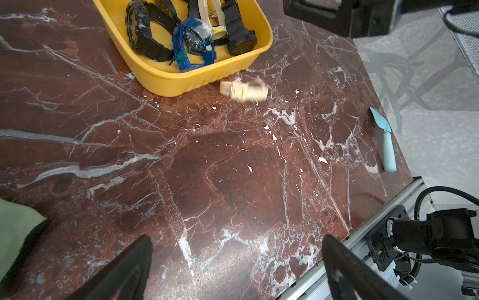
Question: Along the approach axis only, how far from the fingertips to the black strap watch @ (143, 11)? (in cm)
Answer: About 19.6 cm along the axis.

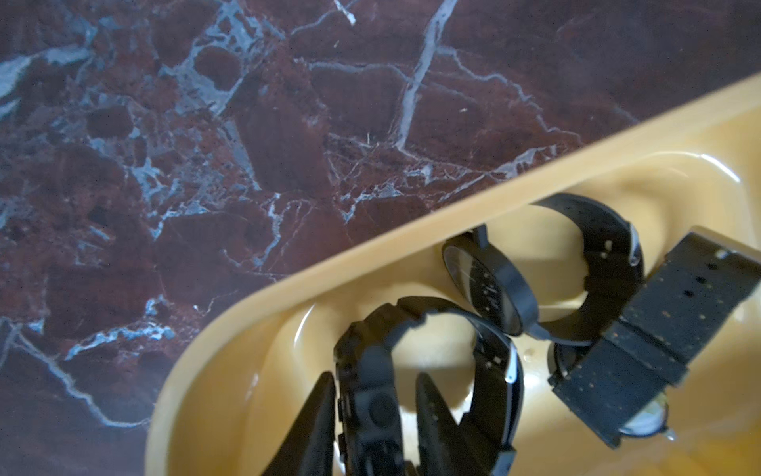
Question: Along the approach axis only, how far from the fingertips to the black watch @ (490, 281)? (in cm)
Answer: About 1.3 cm along the axis.

